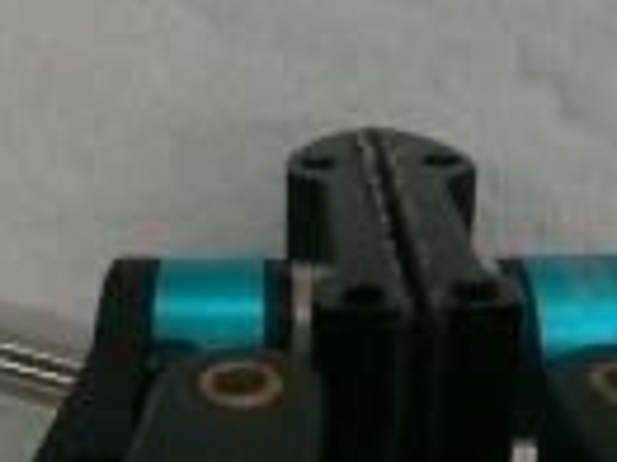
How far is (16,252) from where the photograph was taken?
115mm

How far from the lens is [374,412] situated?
0.241 feet

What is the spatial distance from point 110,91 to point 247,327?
0.164ft

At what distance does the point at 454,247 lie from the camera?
7.9 cm

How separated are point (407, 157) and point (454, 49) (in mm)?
30

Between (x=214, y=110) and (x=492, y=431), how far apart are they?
57 millimetres

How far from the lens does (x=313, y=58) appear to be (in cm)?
11.9

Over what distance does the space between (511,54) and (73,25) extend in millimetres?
52

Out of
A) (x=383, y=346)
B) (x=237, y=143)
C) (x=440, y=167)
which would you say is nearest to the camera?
(x=383, y=346)

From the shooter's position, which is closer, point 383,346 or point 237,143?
point 383,346

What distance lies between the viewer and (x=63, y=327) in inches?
4.42

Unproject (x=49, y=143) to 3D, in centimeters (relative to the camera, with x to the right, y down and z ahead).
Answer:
(-3.0, -1.0, 11.7)

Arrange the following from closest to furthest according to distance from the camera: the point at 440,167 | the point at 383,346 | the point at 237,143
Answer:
the point at 383,346
the point at 440,167
the point at 237,143

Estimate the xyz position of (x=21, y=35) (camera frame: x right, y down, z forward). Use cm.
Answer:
(-3.5, -2.4, 12.1)

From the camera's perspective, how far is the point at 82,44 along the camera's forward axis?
120mm

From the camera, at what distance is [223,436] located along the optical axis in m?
0.063

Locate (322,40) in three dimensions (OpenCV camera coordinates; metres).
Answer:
(0.002, -0.022, 0.120)

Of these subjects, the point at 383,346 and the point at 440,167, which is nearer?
the point at 383,346

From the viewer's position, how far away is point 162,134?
0.385 feet

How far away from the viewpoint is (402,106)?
11.8cm

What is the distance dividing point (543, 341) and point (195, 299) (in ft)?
0.087

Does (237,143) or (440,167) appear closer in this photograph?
(440,167)
